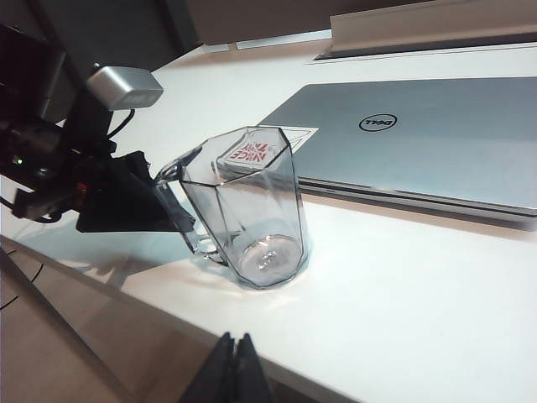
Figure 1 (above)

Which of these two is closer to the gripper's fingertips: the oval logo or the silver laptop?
The silver laptop.
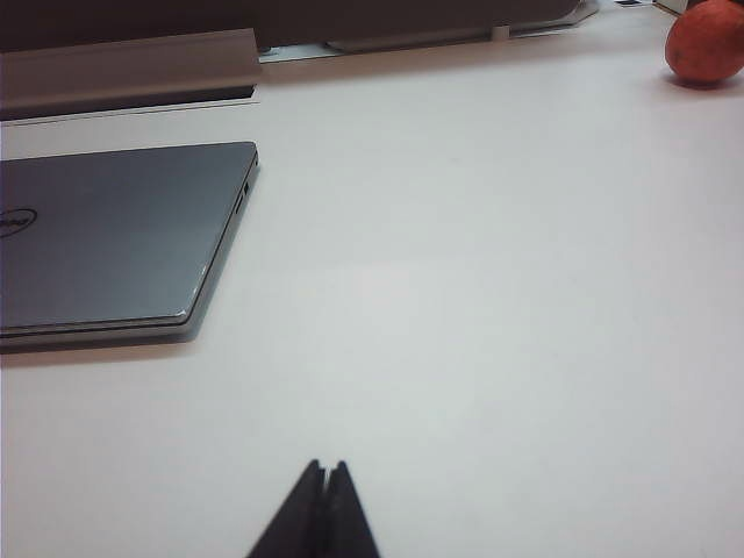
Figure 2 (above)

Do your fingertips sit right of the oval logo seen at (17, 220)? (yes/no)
Yes.
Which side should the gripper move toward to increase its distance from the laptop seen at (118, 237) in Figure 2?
Right.
